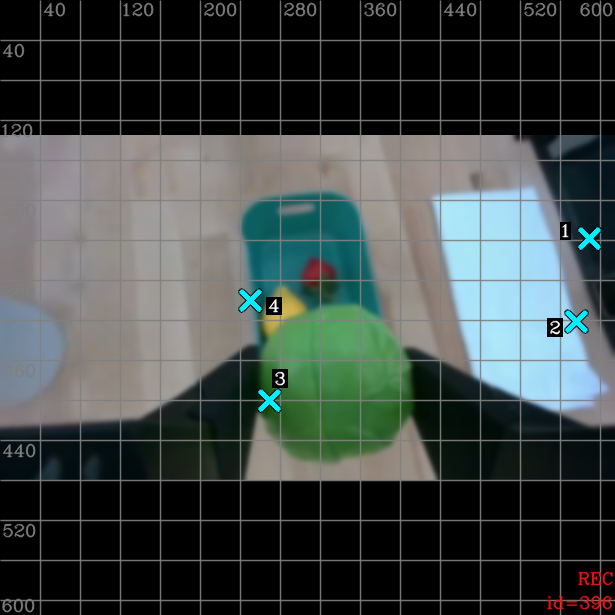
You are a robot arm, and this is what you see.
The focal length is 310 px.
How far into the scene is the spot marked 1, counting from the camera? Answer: About 345 mm from the camera.
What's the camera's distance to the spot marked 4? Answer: 307 mm or so.
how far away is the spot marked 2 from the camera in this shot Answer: I'd say 323 mm.
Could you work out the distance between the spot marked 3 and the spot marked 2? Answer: 370 mm or so.
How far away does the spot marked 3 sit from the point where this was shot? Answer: I'd estimate 97 mm.
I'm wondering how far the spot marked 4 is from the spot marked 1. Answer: ~380 mm
